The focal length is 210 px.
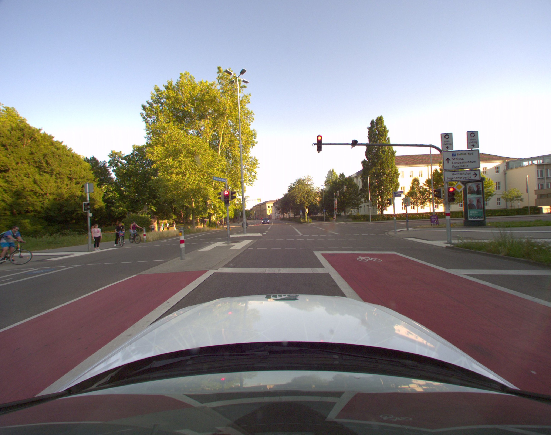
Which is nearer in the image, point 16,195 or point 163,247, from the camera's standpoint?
point 163,247

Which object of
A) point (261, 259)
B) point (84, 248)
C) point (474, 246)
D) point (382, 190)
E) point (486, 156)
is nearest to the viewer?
point (261, 259)

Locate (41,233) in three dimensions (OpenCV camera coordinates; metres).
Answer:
(-30.41, 2.18, 26.40)

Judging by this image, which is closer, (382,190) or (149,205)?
(382,190)

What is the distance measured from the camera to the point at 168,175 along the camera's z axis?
27590 millimetres

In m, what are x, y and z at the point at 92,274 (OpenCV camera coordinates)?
(-5.95, 1.83, 6.56)

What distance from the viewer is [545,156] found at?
48.9 metres

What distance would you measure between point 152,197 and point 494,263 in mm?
52421

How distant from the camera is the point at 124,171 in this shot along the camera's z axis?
4090cm

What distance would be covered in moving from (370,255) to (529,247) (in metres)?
4.96

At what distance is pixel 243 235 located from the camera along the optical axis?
1772 cm

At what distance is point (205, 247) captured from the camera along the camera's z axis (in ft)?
37.8

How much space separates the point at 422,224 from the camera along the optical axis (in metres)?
26.0

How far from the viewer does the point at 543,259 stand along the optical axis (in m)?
6.19

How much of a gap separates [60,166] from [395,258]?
41666mm

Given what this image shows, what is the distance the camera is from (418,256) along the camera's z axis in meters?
7.60

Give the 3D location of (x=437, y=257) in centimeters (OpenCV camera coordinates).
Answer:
(581, 149, 756)

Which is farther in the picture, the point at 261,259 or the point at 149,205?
the point at 149,205

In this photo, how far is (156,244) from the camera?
1560cm

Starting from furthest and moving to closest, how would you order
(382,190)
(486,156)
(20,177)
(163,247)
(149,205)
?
(486,156) > (149,205) > (382,190) > (20,177) > (163,247)

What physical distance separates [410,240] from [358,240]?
3.20m

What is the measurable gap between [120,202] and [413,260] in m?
52.0

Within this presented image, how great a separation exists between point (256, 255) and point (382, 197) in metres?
42.5
